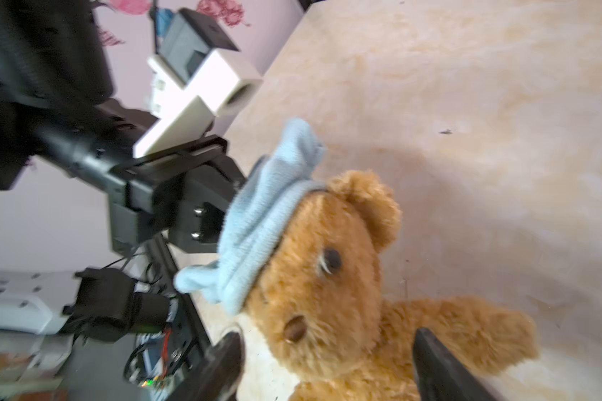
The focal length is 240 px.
TCP approach offset of the teddy bear at x=340, y=335 = 0.9 in
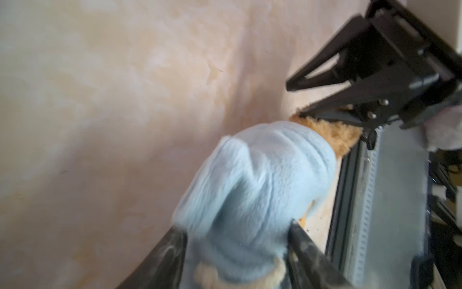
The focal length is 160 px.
TCP approach offset of the small light blue fleece hoodie = 0.4 in
